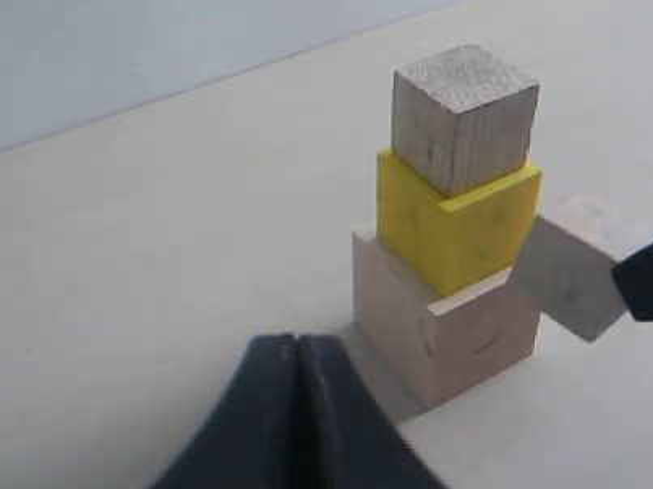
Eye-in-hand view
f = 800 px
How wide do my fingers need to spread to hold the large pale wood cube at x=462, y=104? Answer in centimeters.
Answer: About 6.1 centimeters.
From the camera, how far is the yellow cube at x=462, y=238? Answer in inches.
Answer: Estimated at 14.4 inches.
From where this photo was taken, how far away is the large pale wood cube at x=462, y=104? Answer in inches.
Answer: It's about 13.1 inches away.
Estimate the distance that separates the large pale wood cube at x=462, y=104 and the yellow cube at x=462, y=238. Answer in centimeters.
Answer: About 6.7 centimeters, straight-line.
